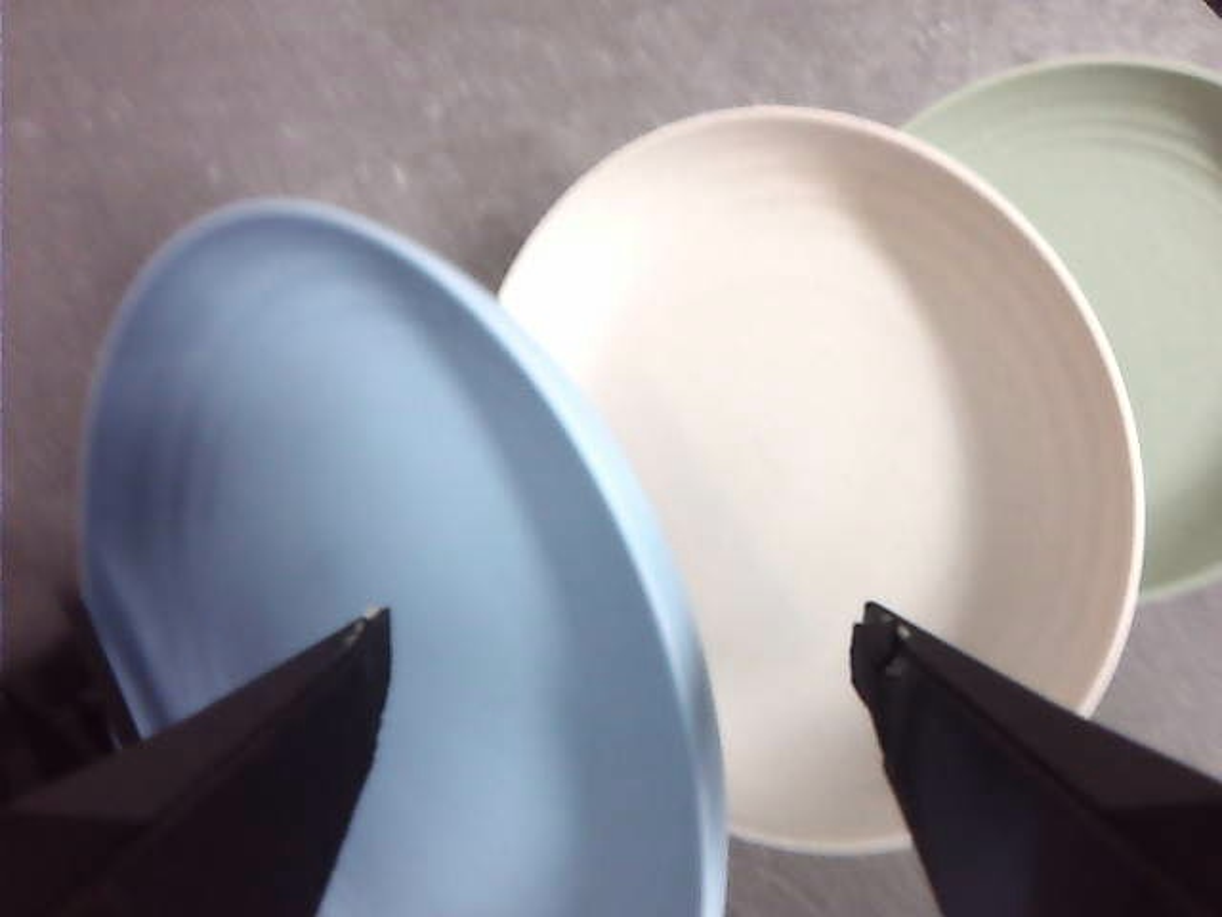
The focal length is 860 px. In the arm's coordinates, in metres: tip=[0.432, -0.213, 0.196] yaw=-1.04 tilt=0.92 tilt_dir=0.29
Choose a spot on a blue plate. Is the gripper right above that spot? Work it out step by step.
Blue plate: at (382, 554)
Going straight down, the gripper lands at: (567, 697)
Error right in the image ≈ -0.037 m
Error up in the image ≈ 0.036 m
Image right, in the arm's axes = (cos(yaw), sin(yaw)) = (cos(-1.04), sin(-1.04)) = (0.506, -0.862)
Image up, in the arm's axes = (-sin(yaw), cos(yaw)) = (0.862, 0.506)
Move = error right × image right + error up × image up = -0.037 × (0.506, -0.862) + 0.036 × (0.862, 0.506) = (0.012, 0.050) m
Goal = tip + move = (0.432, -0.213) + (0.012, 0.050) = (0.444, -0.163) m
Length of the move = √(0.012² + 0.050²) = 0.051 m
Lined up (within 0.02 m)? 0.051 ≥ 0.02, so no
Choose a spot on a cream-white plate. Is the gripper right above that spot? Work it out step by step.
Cream-white plate: at (841, 459)
Going straight down, the gripper lands at: (567, 697)
Error right in the image ≈ 0.081 m
Error up in the image ≈ 0.077 m
Image right, in the arm's axes = (cos(yaw), sin(yaw)) = (cos(-1.04), sin(-1.04)) = (0.506, -0.862)
Image up, in the arm's axes = (-sin(yaw), cos(yaw)) = (0.862, 0.506)
Move = error right × image right + error up × image up = 0.081 × (0.506, -0.862) + 0.077 × (0.862, 0.506) = (0.107, -0.031) m
Goal = tip + move = (0.432, -0.213) + (0.107, -0.031) = (0.539, -0.244) m
Length of the move = √(0.107² + (-0.031)²) = 0.111 m
Lined up (within 0.02 m)? 0.111 ≥ 0.02, so no
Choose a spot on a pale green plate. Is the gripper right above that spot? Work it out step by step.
Pale green plate: at (1127, 230)
Going straight down, the gripper lands at: (567, 697)
Error right in the image ≈ 0.214 m
Error up in the image ≈ 0.195 m
Image right, in the arm's axes = (cos(yaw), sin(yaw)) = (cos(-1.04), sin(-1.04)) = (0.506, -0.862)
Image up, in the arm's axes = (-sin(yaw), cos(yaw)) = (0.862, 0.506)
Move = error right × image right + error up × image up = 0.214 × (0.506, -0.862) + 0.195 × (0.862, 0.506) = (0.276, -0.086) m
Goal = tip + move = (0.432, -0.213) + (0.276, -0.086) = (0.708, -0.299) m
Length of the move = √(0.276² + (-0.086)²) = 0.289 m
Lined up (within 0.02 m)? 0.289 ≥ 0.02, so no
